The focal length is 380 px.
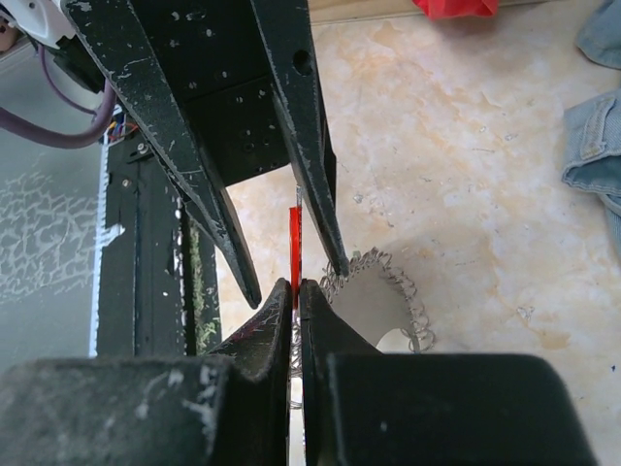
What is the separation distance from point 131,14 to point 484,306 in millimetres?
293

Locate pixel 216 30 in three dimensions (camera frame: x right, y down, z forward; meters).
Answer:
(-0.036, -0.079, 0.145)

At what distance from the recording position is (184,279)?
1.362 feet

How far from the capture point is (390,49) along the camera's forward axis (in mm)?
416

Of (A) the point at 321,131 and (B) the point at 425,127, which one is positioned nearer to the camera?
(A) the point at 321,131

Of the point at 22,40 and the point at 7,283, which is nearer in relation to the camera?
the point at 7,283

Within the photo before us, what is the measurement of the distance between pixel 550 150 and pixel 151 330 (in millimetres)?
420

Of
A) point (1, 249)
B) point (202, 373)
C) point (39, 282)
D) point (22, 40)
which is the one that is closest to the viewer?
point (202, 373)

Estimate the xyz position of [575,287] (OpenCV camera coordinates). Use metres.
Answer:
(0.198, 0.039, 0.281)

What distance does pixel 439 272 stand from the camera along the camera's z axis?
0.320 meters

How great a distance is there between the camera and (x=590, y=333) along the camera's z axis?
10.57 inches

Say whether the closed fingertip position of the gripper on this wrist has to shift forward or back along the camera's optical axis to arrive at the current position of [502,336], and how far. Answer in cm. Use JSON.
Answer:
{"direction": "forward", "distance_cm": 13.9}

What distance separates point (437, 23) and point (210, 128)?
0.346 metres

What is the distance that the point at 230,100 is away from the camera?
0.543 feet

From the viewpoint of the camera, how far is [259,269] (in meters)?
0.385

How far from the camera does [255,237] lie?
1.309 feet

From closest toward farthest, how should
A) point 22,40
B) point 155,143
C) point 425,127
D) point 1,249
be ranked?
point 155,143, point 425,127, point 1,249, point 22,40

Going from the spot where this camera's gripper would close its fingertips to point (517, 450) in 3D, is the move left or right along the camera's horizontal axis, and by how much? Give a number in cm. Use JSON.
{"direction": "right", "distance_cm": 2.0}

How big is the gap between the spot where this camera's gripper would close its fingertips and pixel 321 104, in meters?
0.076

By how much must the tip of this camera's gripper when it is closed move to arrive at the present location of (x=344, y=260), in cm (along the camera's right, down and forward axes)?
(1.7, -1.1, 0.0)

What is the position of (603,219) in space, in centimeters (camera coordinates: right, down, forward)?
(22.5, -1.3, 28.9)

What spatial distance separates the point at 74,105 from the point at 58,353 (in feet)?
1.239

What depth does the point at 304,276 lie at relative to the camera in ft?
1.195

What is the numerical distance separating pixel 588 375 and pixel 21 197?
71.5cm

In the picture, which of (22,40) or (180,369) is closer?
(180,369)

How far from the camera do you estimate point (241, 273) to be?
14.4 cm

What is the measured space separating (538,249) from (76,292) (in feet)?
1.628
